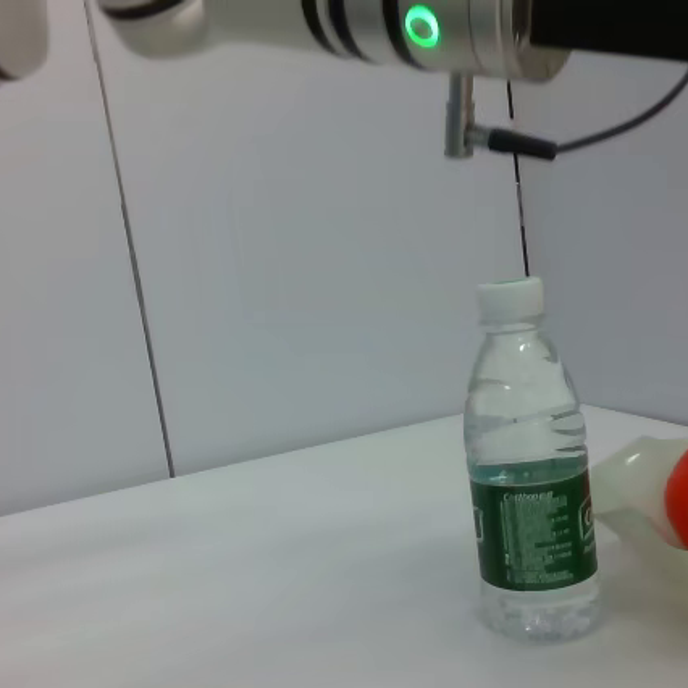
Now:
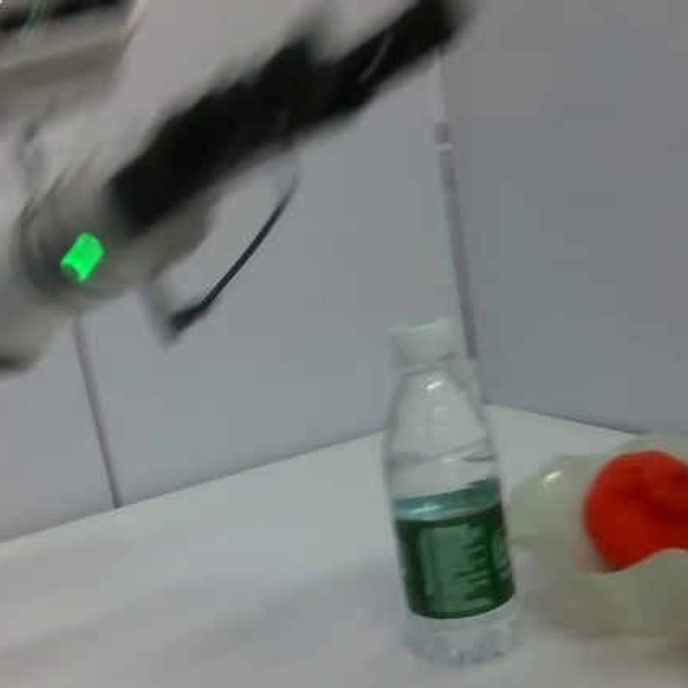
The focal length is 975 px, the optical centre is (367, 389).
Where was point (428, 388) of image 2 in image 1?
[514, 348]
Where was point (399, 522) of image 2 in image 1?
[479, 487]
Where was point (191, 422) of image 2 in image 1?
[250, 396]
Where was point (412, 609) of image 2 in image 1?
[488, 580]
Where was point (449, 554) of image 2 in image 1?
[531, 523]
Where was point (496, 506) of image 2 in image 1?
[582, 476]
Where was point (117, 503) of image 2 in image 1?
[173, 472]
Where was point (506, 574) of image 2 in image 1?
[589, 548]
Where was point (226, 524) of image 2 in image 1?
[285, 497]
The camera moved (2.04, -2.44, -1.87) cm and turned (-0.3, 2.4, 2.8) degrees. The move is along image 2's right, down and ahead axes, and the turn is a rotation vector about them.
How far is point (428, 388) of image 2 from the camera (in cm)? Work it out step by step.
Match in image 1: (514, 348)
Lens distortion: small
Corrected for the turn = (514, 348) rotated by (0.3, -2.4, -2.8) degrees = (470, 337)
Disparity in y = 337 − 388 = -51 px
Pixels from centre = 337 − 389 = -52 px
Depth = (focal length × move down − pixels from centre × move ahead) ÷ disparity = (975 × (-2.44) − (-52) × (-1.87)) ÷ (-51) = (-2379 − 97.24) ÷ (-51) = -2476.24 ÷ (-51) = 48.6 cm
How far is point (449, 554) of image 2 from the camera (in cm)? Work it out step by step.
Match in image 1: (531, 523)
Lens distortion: small
Corrected for the turn = (531, 523) rotated by (0.3, -2.4, -2.8) degrees = (495, 510)
Disparity in x = 495 − 449 = 46 px
Pixels from centre = 495 − 367 = 128 px
Depth = (focal length × move right − pixels from centre × move ahead) ÷ disparity = (975 × 2.04 − 128 × (-1.87)) ÷ 46 = (1989 − (-239.36)) ÷ 46 = 2228.36 ÷ 46 = 48.4 cm
